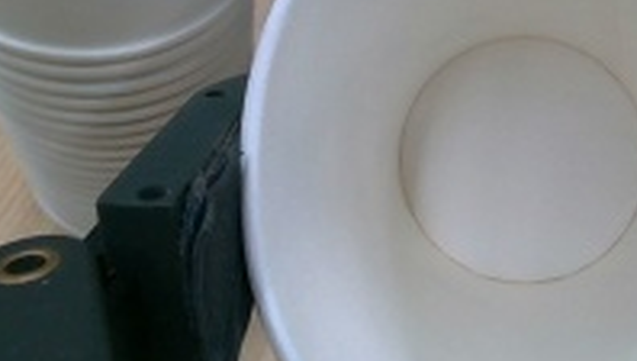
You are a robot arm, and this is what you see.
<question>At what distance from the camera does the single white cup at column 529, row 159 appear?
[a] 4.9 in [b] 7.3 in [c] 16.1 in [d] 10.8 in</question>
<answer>[a]</answer>
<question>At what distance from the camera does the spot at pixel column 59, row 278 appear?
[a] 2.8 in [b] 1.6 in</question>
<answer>[a]</answer>
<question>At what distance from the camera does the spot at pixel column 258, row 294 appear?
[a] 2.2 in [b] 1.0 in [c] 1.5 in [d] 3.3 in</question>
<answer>[d]</answer>
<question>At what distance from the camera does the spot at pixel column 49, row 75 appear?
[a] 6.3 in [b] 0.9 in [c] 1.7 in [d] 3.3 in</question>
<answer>[a]</answer>
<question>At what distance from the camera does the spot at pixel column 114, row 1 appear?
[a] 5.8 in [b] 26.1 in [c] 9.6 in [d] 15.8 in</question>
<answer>[a]</answer>
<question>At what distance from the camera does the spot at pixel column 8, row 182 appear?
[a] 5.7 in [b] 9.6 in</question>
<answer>[b]</answer>
